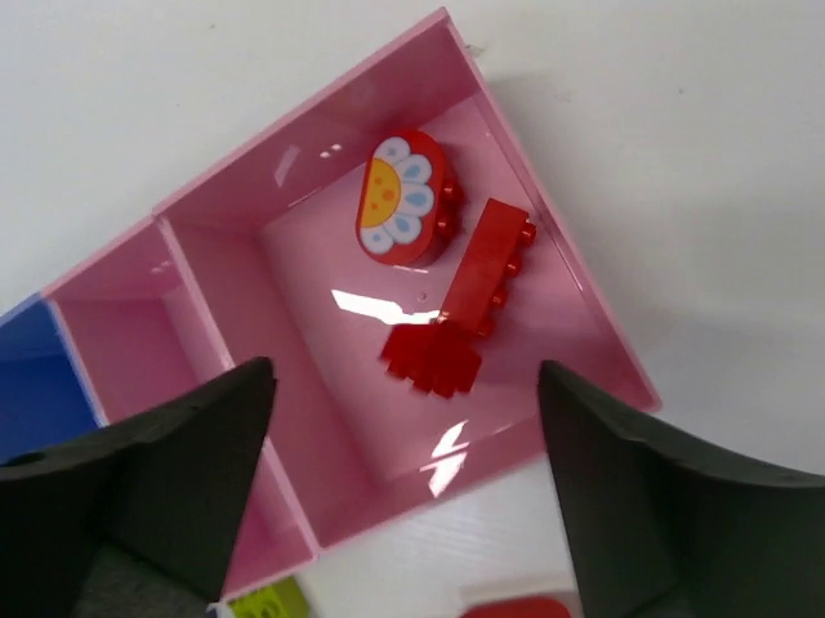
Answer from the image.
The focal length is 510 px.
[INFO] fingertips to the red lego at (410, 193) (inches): 4.1
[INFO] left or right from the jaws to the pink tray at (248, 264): left
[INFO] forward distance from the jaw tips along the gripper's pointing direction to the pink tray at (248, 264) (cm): 10.4
